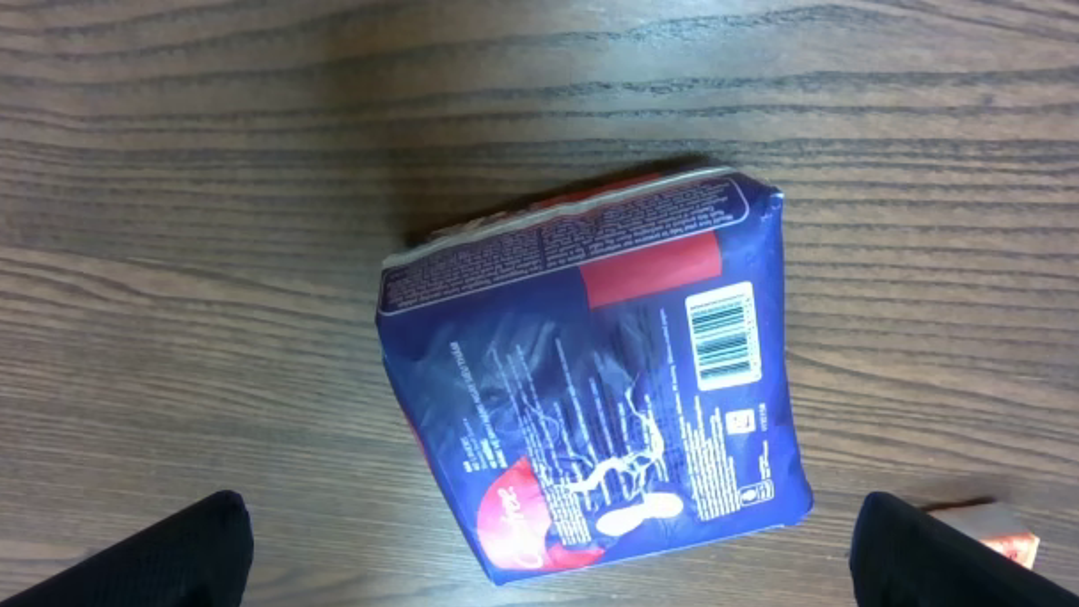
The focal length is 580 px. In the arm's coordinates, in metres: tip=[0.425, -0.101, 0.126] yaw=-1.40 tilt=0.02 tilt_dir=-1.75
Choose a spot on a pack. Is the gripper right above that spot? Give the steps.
Pack: pixel (579, 316)
Where the gripper would land: (531, 323)
Offset right in the image ≈ 0.013 m
Offset up in the image ≈ 0.003 m
Image right, in the arm's axes = (cos(yaw), sin(yaw)) = (cos(-1.40), sin(-1.40)) = (0.170, -0.985)
Image up, in the arm's axes = (-sin(yaw), cos(yaw)) = (0.985, 0.170)
Move = offset right · image right + offset up · image up = 0.013 · (0.170, -0.985) + 0.003 · (0.985, 0.170) = (0.005, -0.012) m
Target = tip + move = (0.425, -0.101) + (0.005, -0.012) = (0.430, -0.113) m
Distance to move = √(0.005² + (-0.012)²) = 0.013 m
Lined up (within 0.02 m)? 0.013 < 0.02, so yes
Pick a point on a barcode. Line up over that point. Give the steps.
Barcode: pixel (721, 309)
Where the gripper would land: (531, 323)
Offset right in the image ≈ 0.053 m
Offset up in the image ≈ 0.005 m
Image right, in the arm's axes = (cos(yaw), sin(yaw)) = (cos(-1.40), sin(-1.40)) = (0.170, -0.985)
Image up, in the arm's axes = (-sin(yaw), cos(yaw)) = (0.985, 0.170)
Move = offset right · image right + offset up · image up = 0.053 · (0.170, -0.985) + 0.005 · (0.985, 0.170) = (0.014, -0.051) m
Target = tip + move = (0.425, -0.101) + (0.014, -0.051) = (0.439, -0.152) m
Distance to move = √(0.014² + (-0.051)²) = 0.053 m
Lined up already (within 0.02 m)? 0.053 ≥ 0.02, so no
